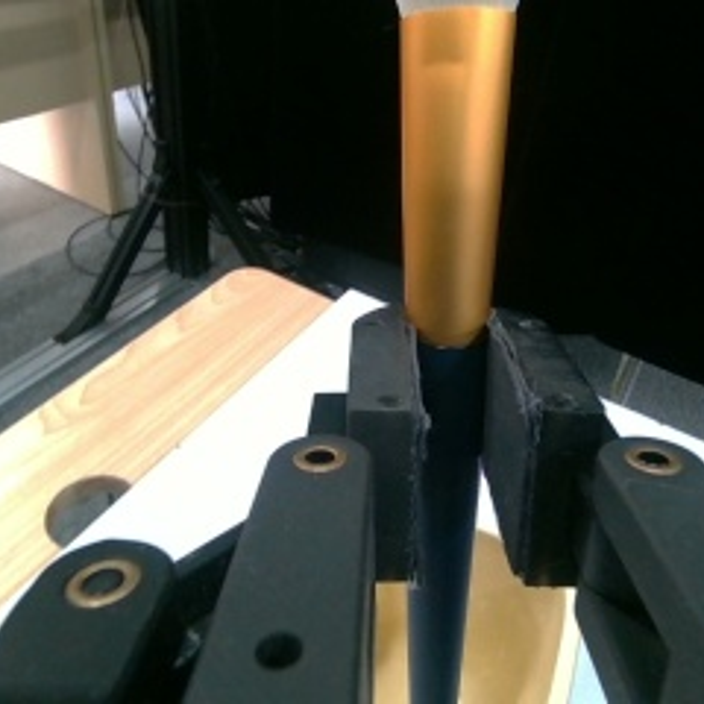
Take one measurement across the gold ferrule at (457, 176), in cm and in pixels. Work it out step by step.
Real span ≈ 1.3 cm
Edge pixels: (403, 176), (500, 176)
Apparent span = 500 - 403 = 97 px
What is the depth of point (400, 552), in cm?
8.1
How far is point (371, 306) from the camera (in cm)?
49.1
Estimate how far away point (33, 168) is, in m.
1.83
